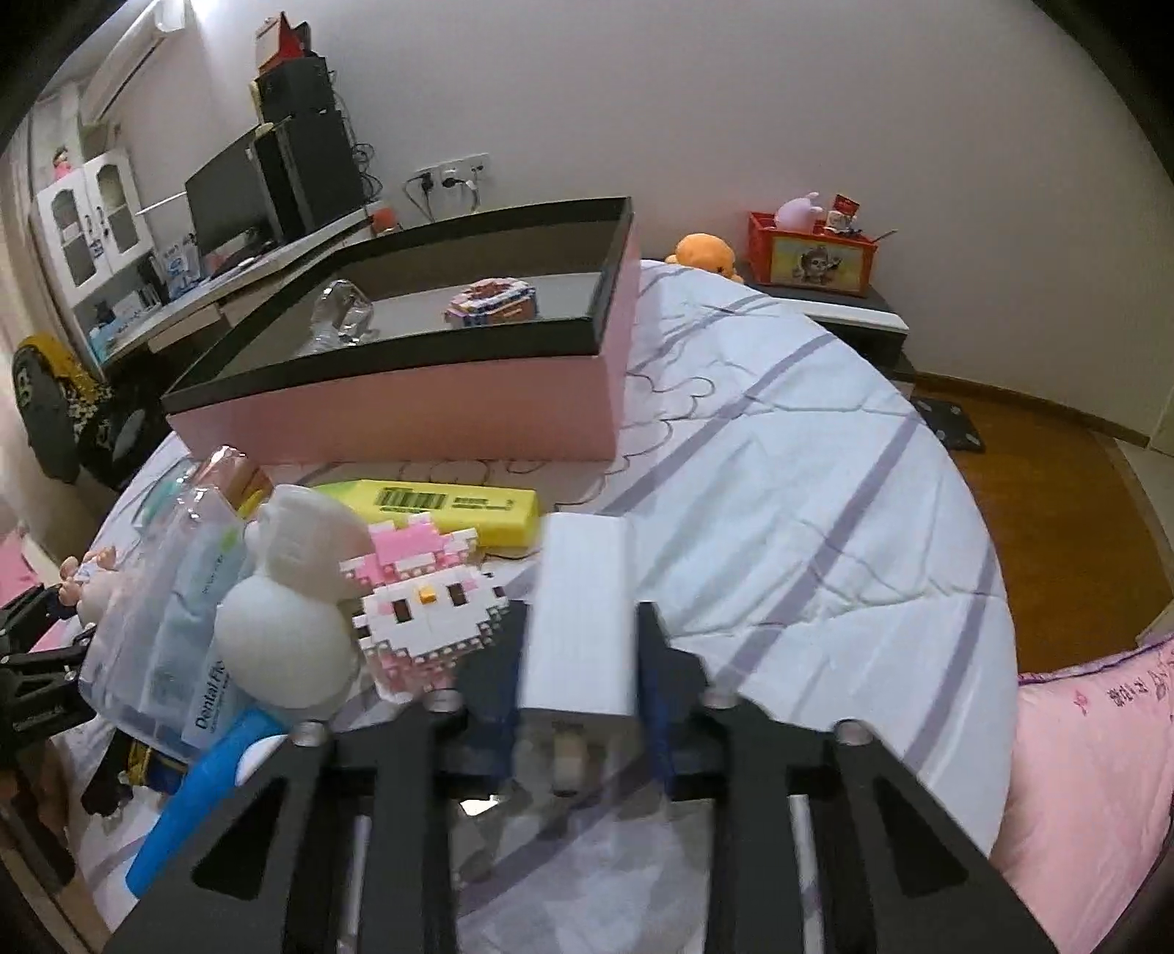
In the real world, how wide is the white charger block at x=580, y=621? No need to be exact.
Approx. 24 millimeters
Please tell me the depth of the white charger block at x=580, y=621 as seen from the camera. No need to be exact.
Approx. 97 millimeters
